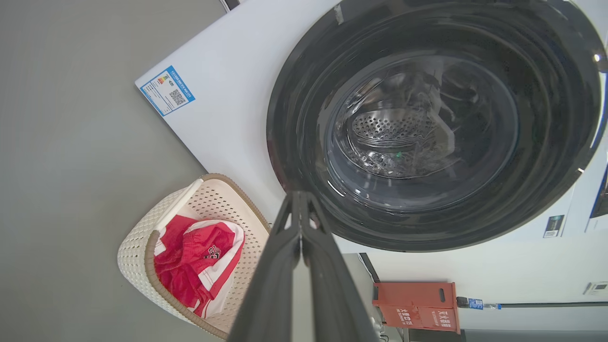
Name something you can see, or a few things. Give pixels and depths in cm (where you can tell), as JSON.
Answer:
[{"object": "orange box", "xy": [418, 304]}, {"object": "basket", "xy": [138, 242], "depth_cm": 37.1}]

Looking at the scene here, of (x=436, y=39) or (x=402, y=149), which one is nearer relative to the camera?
(x=436, y=39)

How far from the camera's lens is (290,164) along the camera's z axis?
48.1 cm

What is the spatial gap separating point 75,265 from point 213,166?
312 millimetres

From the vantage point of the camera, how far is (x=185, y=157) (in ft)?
1.824

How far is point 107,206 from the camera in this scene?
40.3 centimetres

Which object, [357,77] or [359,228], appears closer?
[357,77]

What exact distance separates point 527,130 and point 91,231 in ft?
2.354

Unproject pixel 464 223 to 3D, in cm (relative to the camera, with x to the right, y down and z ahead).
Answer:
(32.7, 8.5, 46.5)

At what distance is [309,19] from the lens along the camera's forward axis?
319 mm

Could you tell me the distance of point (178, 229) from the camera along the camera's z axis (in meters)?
0.493

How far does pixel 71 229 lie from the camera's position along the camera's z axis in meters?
0.355

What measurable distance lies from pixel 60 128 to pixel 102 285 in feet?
0.884

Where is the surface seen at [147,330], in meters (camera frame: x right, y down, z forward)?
(-0.298, 0.286, 0.429)

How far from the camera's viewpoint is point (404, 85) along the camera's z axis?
1.235 ft

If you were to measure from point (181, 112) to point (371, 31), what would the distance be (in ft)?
1.270

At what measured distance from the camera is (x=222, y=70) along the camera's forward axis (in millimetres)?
397
